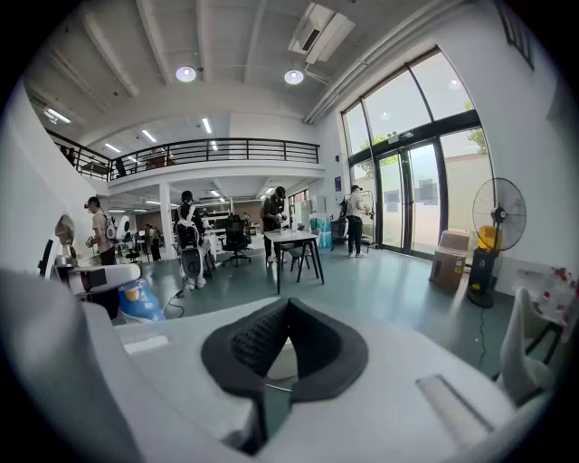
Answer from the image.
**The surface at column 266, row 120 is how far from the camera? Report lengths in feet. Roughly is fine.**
Approx. 14 feet.

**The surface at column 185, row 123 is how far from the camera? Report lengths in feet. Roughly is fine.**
Approx. 14 feet.

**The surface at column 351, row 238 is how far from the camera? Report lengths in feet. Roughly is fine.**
Approx. 10 feet.

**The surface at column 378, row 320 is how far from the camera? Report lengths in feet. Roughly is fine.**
Approx. 4 feet.

